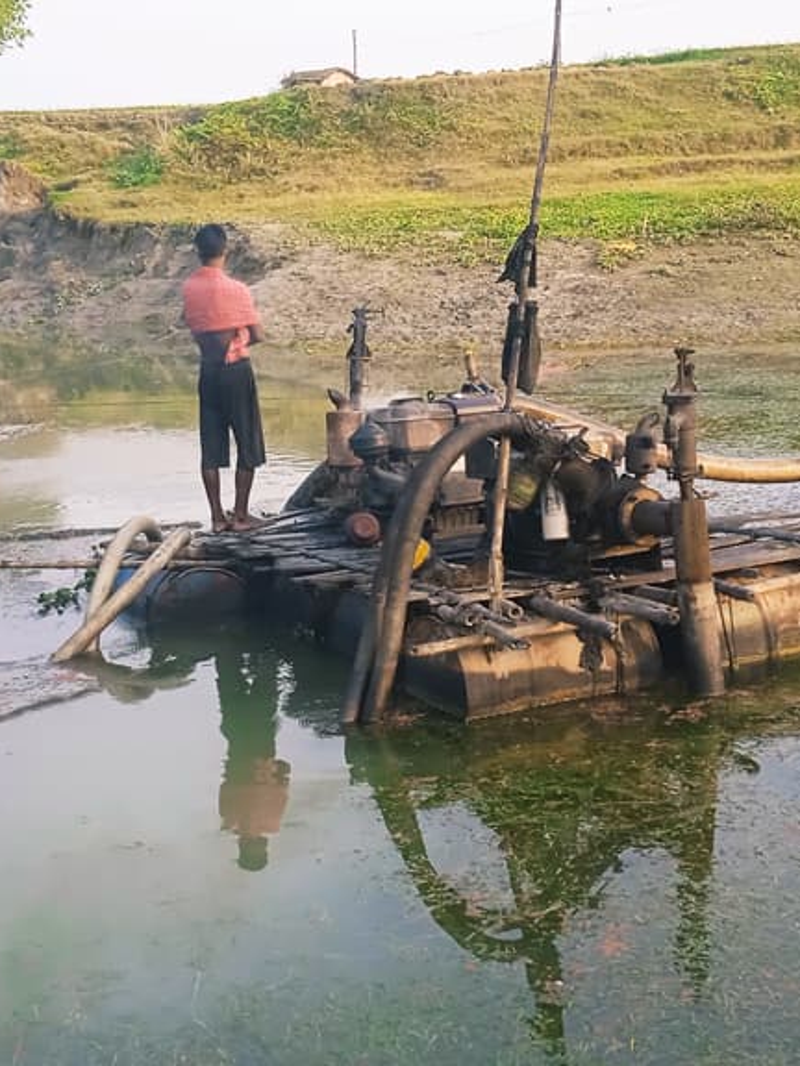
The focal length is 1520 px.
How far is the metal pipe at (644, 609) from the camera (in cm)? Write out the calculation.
Edges: (600, 597), (680, 620)
Actual span ≈ 35.6 cm
Apparent span = sqrt((680 - 600)^2 + (620 - 597)^2) = 83 px
Distance from the camera = focal length * actual span / apparent span = 1520 * 35.6 / 83 = 652.0 cm
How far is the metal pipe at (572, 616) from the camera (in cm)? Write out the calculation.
Edges: (527, 598), (618, 634)
Actual span ≈ 41.7 cm
Apparent span = sqrt((618 - 527)^2 + (634 - 598)^2) = 98 px
Distance from the camera = focal length * actual span / apparent span = 1520 * 41.7 / 98 = 646.8 cm
